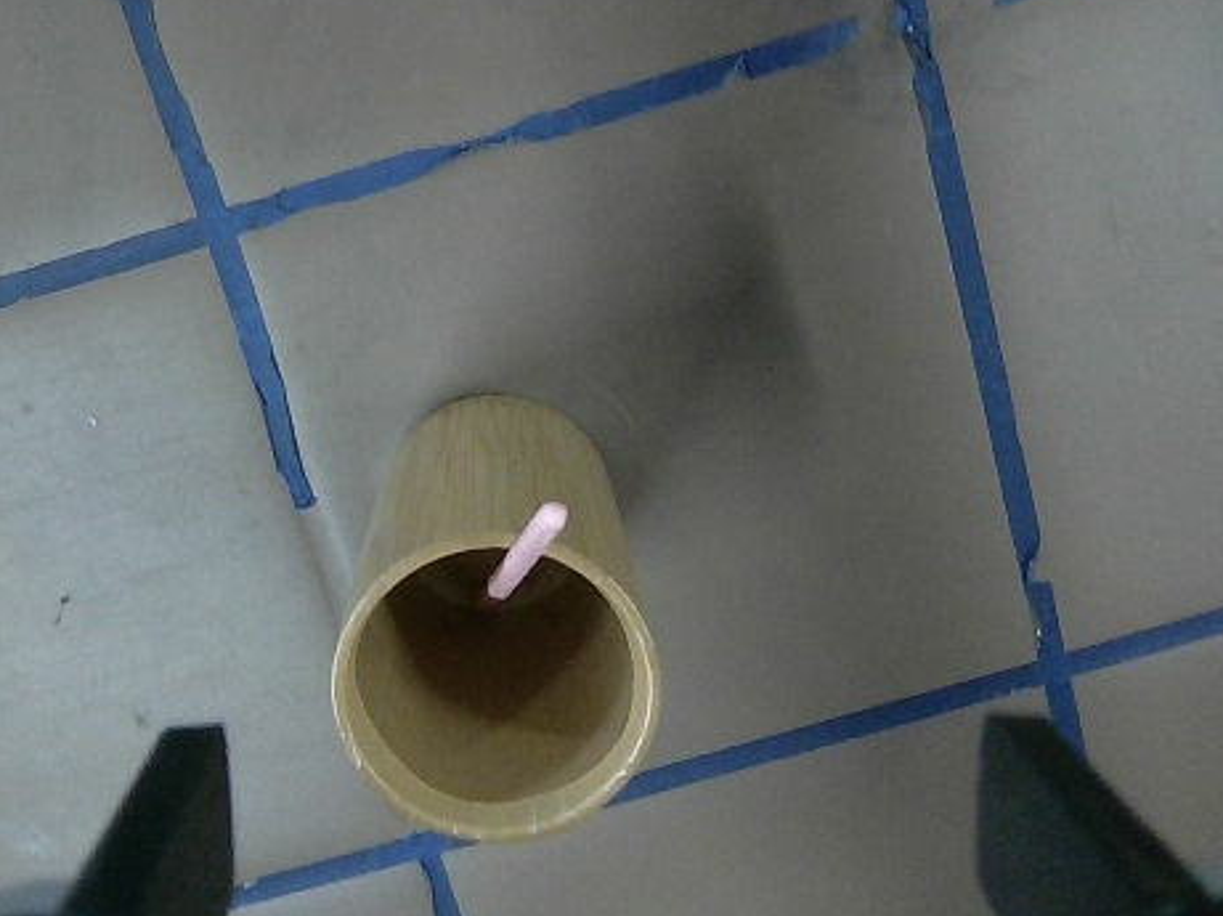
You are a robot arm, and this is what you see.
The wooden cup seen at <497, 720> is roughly three inches across.
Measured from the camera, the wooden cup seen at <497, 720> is fourteen inches away.
